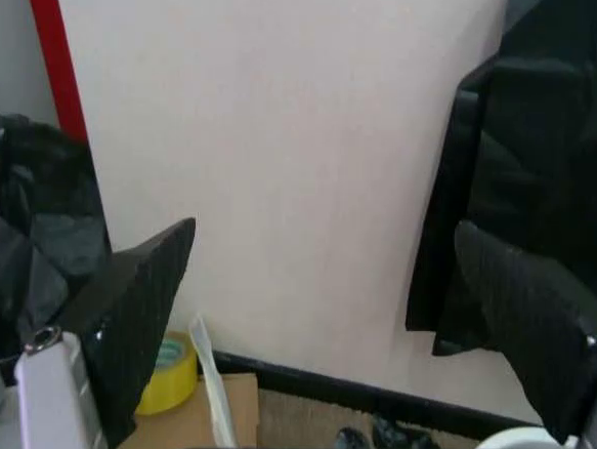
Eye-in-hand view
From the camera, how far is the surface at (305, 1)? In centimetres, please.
Somewhere near 33.4cm.
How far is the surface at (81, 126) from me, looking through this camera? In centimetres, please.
The camera is 56.1cm from the surface at (81, 126).
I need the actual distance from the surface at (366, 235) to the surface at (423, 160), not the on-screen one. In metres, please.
~0.102m
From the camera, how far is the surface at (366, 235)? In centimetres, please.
Looks like 43.9cm.
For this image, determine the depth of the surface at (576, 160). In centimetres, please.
Maybe 31.7cm.
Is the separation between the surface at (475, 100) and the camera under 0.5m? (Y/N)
Y
